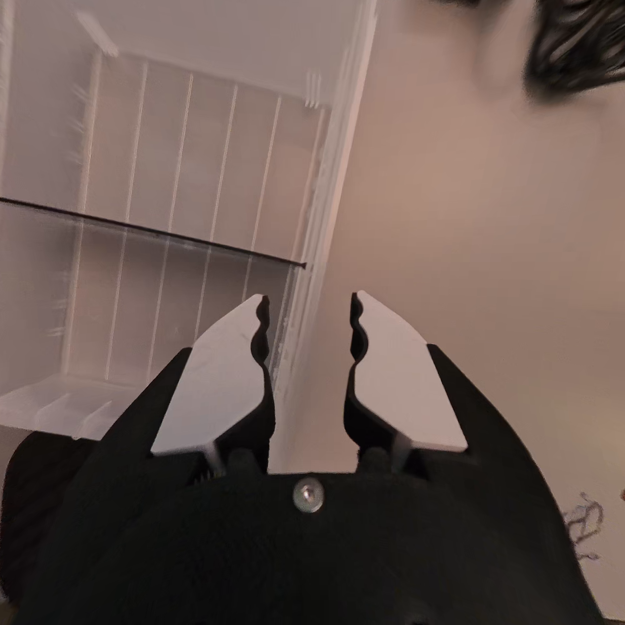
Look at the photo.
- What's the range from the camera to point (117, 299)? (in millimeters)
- about 222 mm
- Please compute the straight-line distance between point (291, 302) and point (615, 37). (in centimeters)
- about 30.1 cm
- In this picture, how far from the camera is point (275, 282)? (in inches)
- about 9.0 in
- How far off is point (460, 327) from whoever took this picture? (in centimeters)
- about 24.3 cm
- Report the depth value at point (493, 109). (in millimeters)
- about 218 mm
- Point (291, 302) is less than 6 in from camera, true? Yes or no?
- no
